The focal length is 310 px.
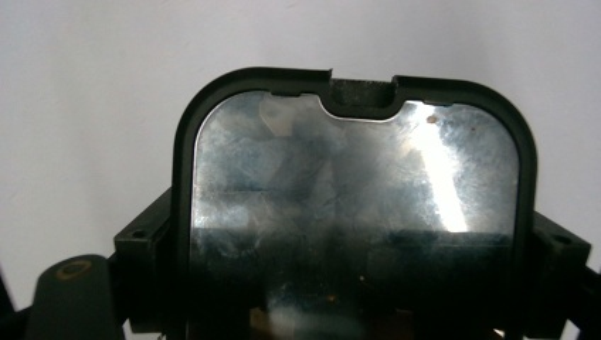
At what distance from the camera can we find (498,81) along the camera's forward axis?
0.179 meters

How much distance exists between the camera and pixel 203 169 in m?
0.071

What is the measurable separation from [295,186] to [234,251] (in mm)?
21

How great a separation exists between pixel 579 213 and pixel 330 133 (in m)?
0.201

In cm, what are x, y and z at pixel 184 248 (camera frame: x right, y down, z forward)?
(-2.7, 1.9, 7.2)

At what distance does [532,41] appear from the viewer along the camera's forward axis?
7.00 inches

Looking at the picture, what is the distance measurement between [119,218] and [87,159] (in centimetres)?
3.9

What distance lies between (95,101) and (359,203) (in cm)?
17.4

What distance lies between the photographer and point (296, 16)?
175 millimetres

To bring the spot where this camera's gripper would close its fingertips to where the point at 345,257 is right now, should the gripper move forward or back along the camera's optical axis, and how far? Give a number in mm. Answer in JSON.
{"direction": "back", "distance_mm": 42}

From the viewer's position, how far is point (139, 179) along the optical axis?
0.584ft

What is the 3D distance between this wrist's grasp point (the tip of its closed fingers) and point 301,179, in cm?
4.4

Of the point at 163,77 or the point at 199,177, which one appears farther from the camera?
the point at 163,77

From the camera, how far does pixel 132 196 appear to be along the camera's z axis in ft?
0.586

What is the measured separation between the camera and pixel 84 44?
174 millimetres

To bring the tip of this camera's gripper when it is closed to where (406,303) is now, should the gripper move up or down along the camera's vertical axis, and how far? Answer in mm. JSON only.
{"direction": "down", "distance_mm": 25}

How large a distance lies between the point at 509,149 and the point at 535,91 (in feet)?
0.485

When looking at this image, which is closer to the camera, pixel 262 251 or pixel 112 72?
pixel 262 251

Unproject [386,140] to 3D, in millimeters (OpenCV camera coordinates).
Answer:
(19, -6, 69)

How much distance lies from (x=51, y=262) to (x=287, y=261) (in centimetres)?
18.4

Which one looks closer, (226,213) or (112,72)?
(226,213)

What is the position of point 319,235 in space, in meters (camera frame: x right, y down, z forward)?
(0.004, 0.015, 0.070)

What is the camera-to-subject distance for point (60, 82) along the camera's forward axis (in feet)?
0.575

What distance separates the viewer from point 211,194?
0.233 ft

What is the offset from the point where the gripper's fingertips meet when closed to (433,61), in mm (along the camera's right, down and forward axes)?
(68, -69, 65)
